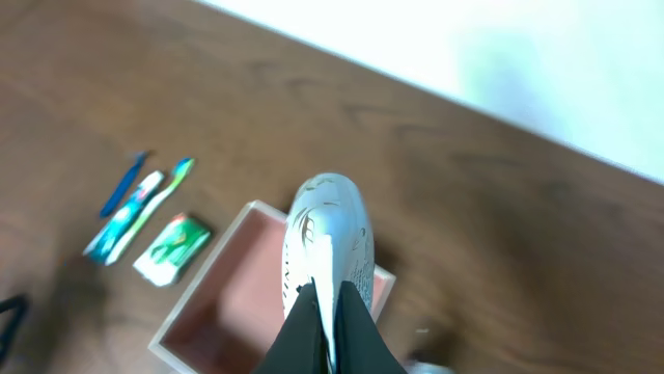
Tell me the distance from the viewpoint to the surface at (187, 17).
That's 67.9 cm.
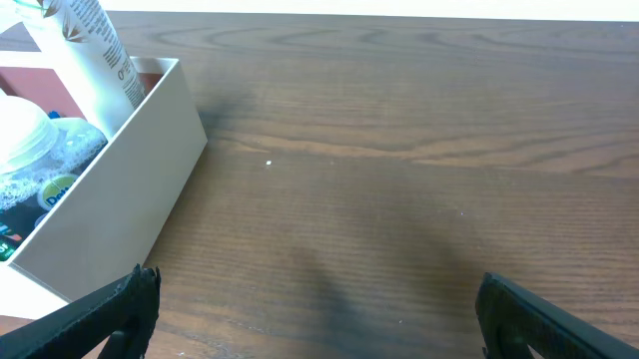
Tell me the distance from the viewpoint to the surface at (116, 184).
That's 20.7 cm.
